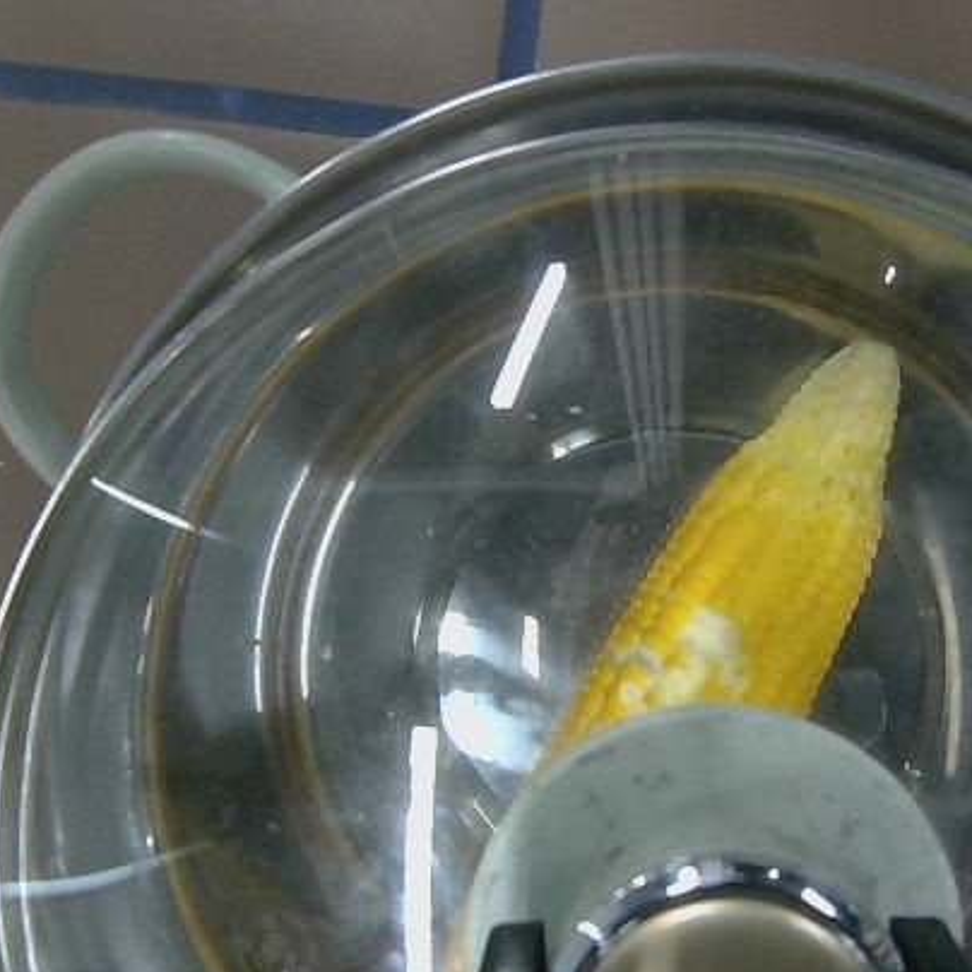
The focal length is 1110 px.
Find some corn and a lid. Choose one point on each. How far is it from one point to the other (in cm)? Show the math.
Corn: pixel (737, 614), depth: about 22.8 cm
Lid: pixel (330, 566), depth: about 25.0 cm
Offset across the image: about 9.0 cm
Depth offset = 25.0 - 22.8 = 2.2 cm
Total distance = sqrt(offset across the image^2 + depth offset^2) = sqrt(9.0^2 + 2.2^2) = 9.3 cm
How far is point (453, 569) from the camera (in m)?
0.272
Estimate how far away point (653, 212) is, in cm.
20.6
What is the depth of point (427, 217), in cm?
19.2
